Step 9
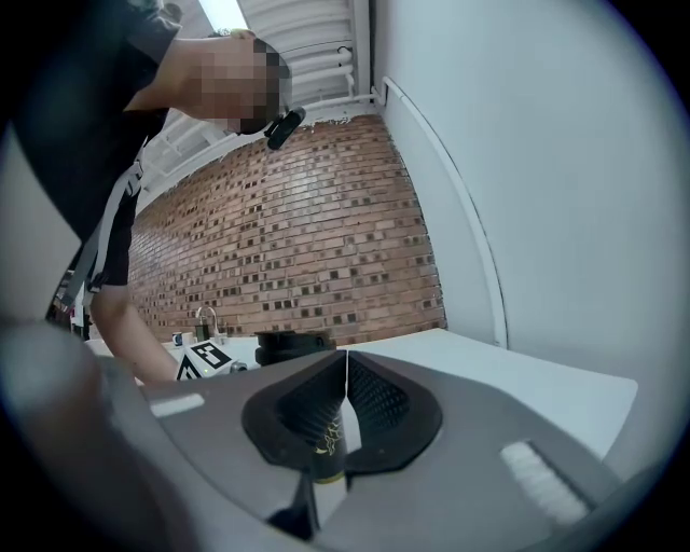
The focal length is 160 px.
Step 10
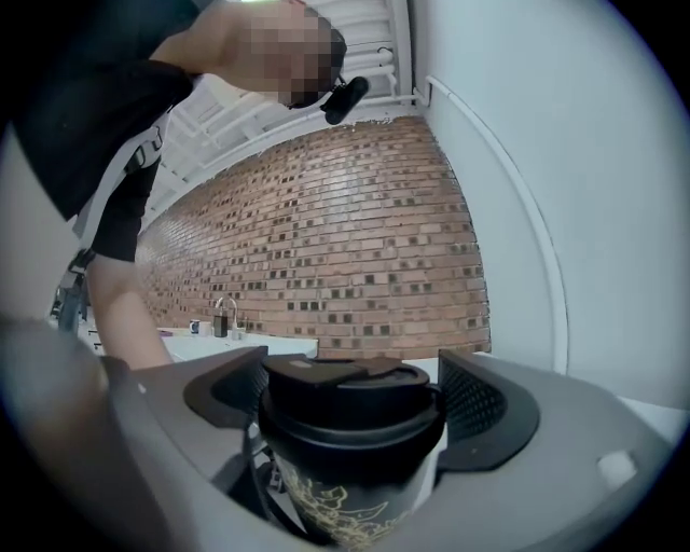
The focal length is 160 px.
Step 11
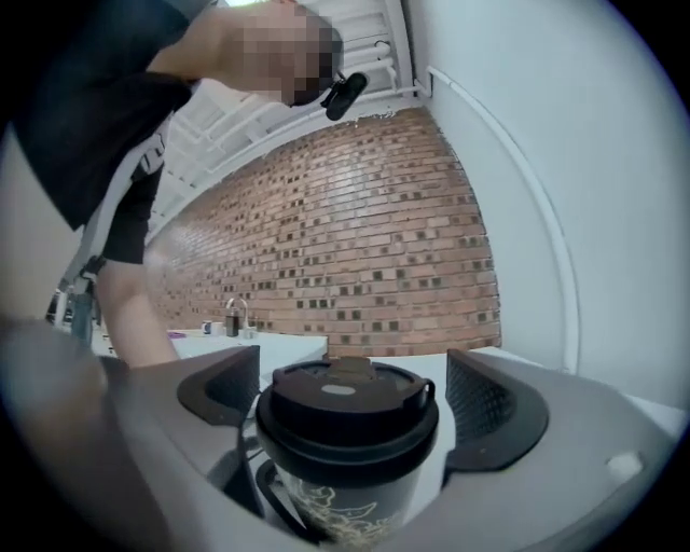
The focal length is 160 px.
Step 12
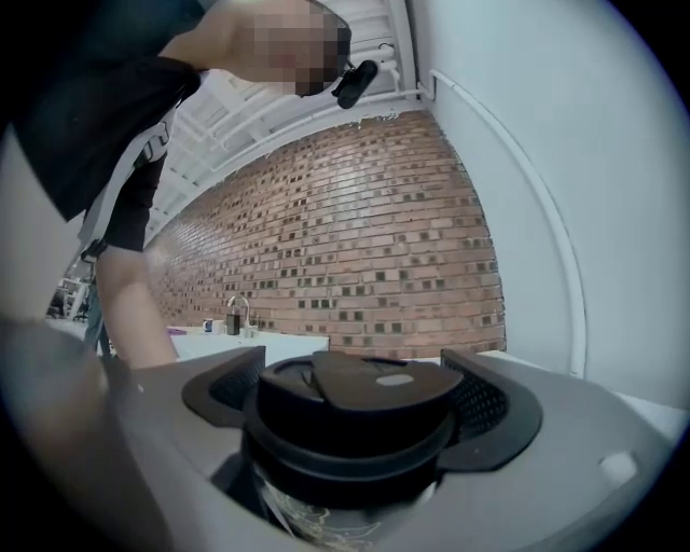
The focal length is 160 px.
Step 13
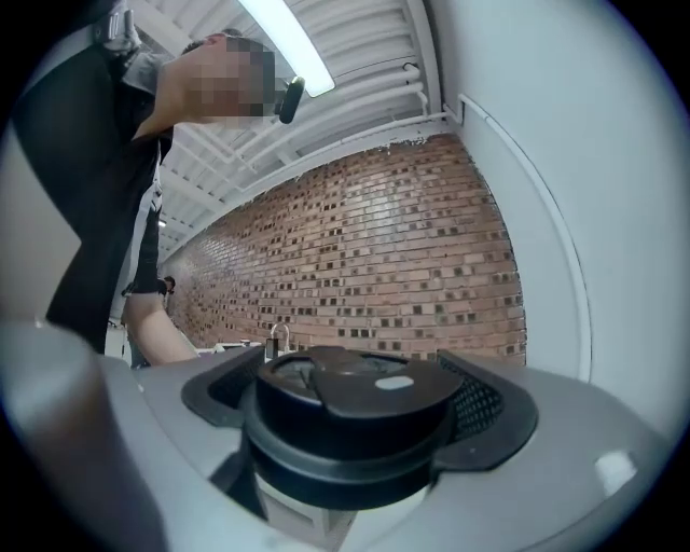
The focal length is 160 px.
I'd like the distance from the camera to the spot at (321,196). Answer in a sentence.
From the lens, the spot at (321,196) is about 128.6 centimetres away.
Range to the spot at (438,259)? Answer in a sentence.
The camera sees the spot at (438,259) at a depth of 81.4 centimetres.
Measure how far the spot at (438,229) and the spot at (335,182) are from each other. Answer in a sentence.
The estimated distance from the spot at (335,182) to the spot at (438,229) is 89.9 centimetres.
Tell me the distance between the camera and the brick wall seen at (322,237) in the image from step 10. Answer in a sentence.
Seen from the camera, the brick wall seen at (322,237) in the image from step 10 lies at a depth of 89.3 centimetres.
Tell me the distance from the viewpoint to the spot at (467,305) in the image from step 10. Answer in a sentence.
The spot at (467,305) in the image from step 10 appears at a camera distance of 64.9 centimetres.
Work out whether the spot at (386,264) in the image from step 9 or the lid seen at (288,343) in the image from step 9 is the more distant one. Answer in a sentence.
Of the pair the spot at (386,264) in the image from step 9 and the lid seen at (288,343) in the image from step 9, the one farther out is the spot at (386,264) in the image from step 9.
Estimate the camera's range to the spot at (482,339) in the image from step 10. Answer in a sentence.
The spot at (482,339) in the image from step 10 lies at roughly 59.6 centimetres from the camera.
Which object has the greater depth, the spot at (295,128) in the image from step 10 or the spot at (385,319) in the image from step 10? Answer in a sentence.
Comparing the spot at (385,319) in the image from step 10 and the spot at (295,128) in the image from step 10, the more distant object is the spot at (295,128) in the image from step 10.
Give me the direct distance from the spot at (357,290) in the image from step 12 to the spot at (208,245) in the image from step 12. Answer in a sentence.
In the real scene, the spot at (357,290) in the image from step 12 and the spot at (208,245) in the image from step 12 are separated by 153.4 centimetres, point to point.
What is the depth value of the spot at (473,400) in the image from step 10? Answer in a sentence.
The picture puts the spot at (473,400) in the image from step 10 at a depth of 4.6 centimetres.
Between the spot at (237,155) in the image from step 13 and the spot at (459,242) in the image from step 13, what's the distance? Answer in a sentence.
Going straight from the spot at (237,155) in the image from step 13 to the spot at (459,242) in the image from step 13 covers 214.4 centimetres.
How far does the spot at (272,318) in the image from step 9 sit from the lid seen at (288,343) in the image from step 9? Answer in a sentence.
The distance from the lid seen at (288,343) in the image from step 9 to the spot at (272,318) in the image from step 9 is 85.2 centimetres.
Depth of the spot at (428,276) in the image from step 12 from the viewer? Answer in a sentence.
Judging by eye, the spot at (428,276) in the image from step 12 is 69.8 centimetres from the camera.
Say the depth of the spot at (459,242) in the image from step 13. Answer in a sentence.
Looking through the camera, the spot at (459,242) in the image from step 13 is about 78.8 centimetres away.
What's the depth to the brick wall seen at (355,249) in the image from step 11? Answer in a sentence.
The estimated depth of the brick wall seen at (355,249) in the image from step 11 from the camera is 83.6 centimetres.
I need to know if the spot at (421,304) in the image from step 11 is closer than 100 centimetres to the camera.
Yes.
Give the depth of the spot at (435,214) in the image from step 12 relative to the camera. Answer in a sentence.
The camera sees the spot at (435,214) in the image from step 12 at a depth of 75.0 centimetres.
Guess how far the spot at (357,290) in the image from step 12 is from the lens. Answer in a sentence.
The distance between the lens and the spot at (357,290) in the image from step 12 is 78.3 centimetres.
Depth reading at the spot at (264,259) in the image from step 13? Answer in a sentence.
Seen from the camera, the spot at (264,259) in the image from step 13 lies at a depth of 135.3 centimetres.
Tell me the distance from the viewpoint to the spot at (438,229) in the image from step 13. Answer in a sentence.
Seen from the camera, the spot at (438,229) in the image from step 13 lies at a depth of 85.4 centimetres.
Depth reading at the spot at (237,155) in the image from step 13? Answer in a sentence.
The scene depth at the spot at (237,155) in the image from step 13 is 132.3 centimetres.
